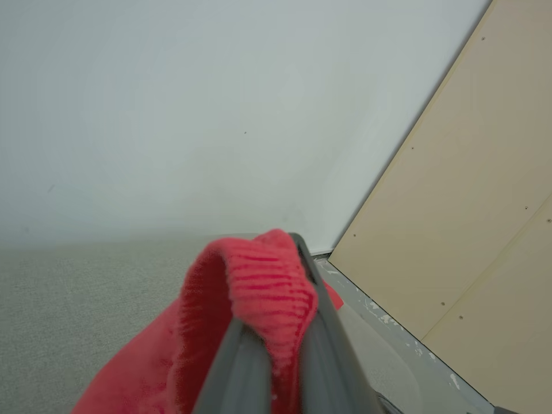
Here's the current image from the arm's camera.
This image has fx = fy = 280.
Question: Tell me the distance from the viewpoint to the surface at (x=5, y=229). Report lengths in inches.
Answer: 19.0

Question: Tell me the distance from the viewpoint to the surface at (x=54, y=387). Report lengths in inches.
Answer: 9.5

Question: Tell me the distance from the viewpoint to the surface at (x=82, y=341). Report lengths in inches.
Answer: 11.6

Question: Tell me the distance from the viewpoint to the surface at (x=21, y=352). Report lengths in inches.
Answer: 10.0

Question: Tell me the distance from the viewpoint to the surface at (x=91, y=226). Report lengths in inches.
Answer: 22.0

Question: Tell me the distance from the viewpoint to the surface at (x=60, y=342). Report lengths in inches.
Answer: 11.1

